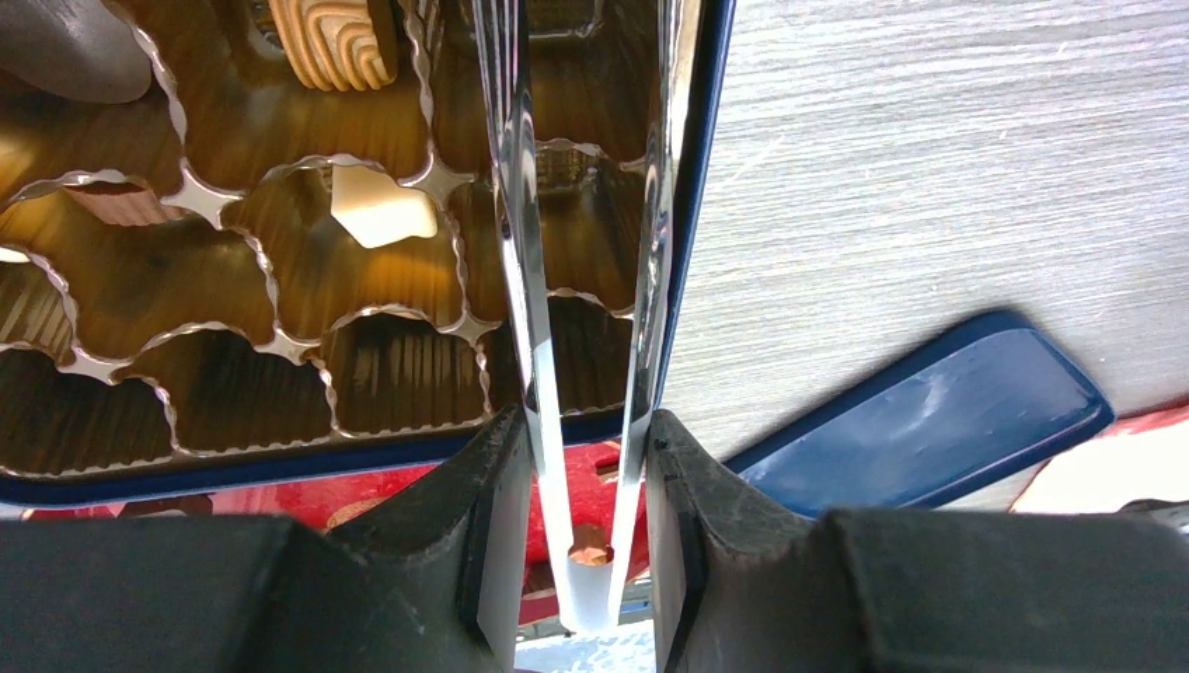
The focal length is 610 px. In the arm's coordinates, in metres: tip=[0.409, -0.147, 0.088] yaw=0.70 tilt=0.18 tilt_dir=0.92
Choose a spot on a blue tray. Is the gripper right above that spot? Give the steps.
Blue tray: pixel (984, 403)
Going straight down, the gripper lands at: (549, 239)
Error right in the picture ~ 0.228 m
Error up in the picture ~ -0.139 m
Picture right, in the arm's axes = (cos(yaw), sin(yaw)) = (cos(0.70), sin(0.70)) = (0.765, 0.644)
Picture up, in the arm's axes = (-sin(yaw), cos(yaw)) = (-0.644, 0.765)
Move = error right * picture right + error up * picture up = 0.228 * (0.765, 0.644) + (-0.139) * (-0.644, 0.765) = (0.264, 0.040) m
Target = tip + move = (0.409, -0.147) + (0.264, 0.040) = (0.673, -0.107) m
Distance to move = sqrt(0.264**2 + 0.040**2) = 0.267 m
Lined up (within 0.02 m)? 0.267 >= 0.02, so no
